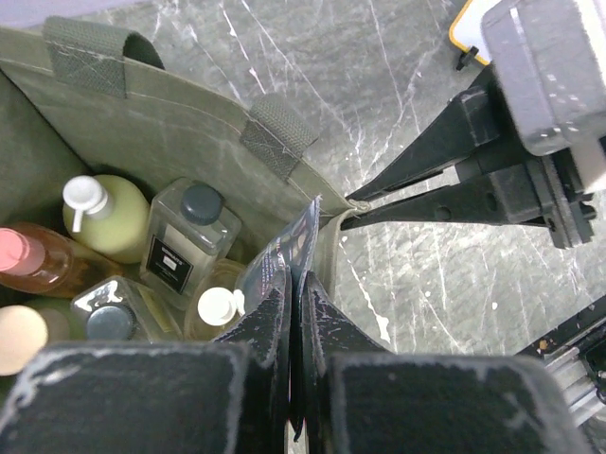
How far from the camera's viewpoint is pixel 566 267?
0.579 m

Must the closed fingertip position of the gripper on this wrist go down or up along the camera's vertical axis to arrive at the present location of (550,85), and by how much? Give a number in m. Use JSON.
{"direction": "up", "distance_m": 0.056}

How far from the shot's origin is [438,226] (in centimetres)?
55.2

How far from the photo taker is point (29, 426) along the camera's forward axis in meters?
0.030

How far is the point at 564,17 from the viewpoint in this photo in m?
0.086

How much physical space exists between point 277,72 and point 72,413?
0.590 m

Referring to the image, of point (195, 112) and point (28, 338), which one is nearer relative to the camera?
point (195, 112)

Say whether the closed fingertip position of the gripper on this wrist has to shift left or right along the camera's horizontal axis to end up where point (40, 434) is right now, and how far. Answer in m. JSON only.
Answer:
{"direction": "left", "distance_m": 0.022}

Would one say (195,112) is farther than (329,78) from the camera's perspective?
No

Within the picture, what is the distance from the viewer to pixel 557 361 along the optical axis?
538mm

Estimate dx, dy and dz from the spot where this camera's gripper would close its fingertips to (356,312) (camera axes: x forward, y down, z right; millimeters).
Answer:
(350, 93, 72)

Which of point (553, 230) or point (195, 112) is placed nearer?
point (553, 230)

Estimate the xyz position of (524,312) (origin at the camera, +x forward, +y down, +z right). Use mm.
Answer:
(547, 124, 331)

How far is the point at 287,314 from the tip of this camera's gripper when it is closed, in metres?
0.050

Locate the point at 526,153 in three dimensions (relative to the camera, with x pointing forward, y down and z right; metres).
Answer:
(0.137, -0.028, 0.084)

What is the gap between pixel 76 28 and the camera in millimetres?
203

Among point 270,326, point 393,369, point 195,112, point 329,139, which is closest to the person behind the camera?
point 393,369

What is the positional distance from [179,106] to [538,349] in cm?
59.2

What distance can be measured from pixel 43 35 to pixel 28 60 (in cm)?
2.3

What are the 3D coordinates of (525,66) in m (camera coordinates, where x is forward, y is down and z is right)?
(0.097, -0.043, 0.059)

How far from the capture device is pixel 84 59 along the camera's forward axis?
213mm

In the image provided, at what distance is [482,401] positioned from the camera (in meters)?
0.032

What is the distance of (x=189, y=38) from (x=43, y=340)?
1.515 ft

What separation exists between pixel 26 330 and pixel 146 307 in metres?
0.089

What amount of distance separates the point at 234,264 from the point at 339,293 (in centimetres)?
19.9

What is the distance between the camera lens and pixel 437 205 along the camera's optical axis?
0.179 m

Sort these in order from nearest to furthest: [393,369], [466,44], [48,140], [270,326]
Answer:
1. [393,369]
2. [270,326]
3. [48,140]
4. [466,44]
